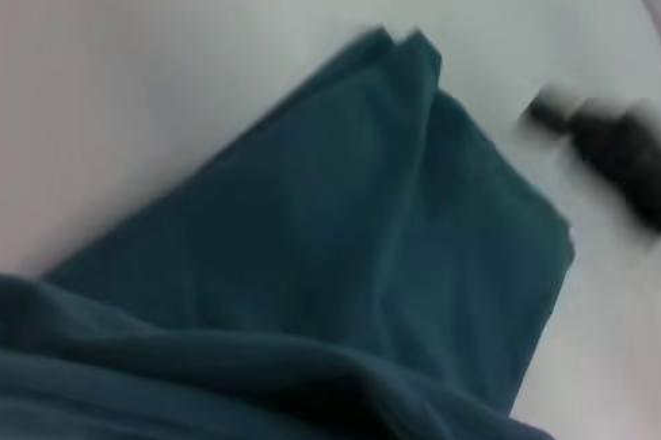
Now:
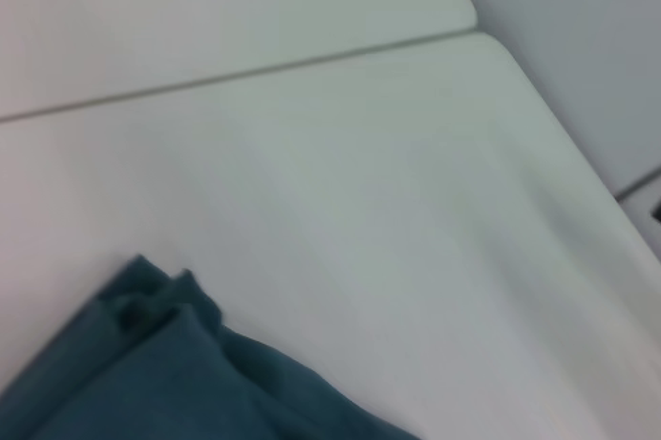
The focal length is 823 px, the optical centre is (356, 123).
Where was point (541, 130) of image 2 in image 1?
[637, 21]
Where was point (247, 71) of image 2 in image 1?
out of view
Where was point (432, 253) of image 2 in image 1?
[555, 87]
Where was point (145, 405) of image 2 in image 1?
[383, 122]
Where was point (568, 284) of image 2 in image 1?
hidden
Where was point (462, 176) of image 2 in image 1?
[580, 38]
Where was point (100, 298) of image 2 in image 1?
[358, 45]
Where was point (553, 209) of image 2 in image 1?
[639, 82]
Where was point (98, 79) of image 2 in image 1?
out of view
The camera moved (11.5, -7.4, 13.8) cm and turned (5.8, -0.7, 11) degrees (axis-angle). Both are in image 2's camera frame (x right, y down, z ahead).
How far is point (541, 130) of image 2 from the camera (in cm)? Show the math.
In image 1: (637, 21)
Lens distortion: small
With the camera's turn undone = (637, 21) rotated by (-5.8, 0.7, -11) degrees = (629, 52)
Shift in x = 629 - 541 = 88 px
Pixels from centre = 629 - 356 = 273 px
Depth = (focal length × move right - pixels from centre × move ahead) / shift = (823 × 11.5 - 273 × 13.8) / 88 = (9464.5 - 3767.4) / 88 = 5697.1 / 88 = 64.7 cm
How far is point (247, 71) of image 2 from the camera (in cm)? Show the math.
In image 1: out of view, so can't triangulate
Depth by eye ≈ 50.1 cm
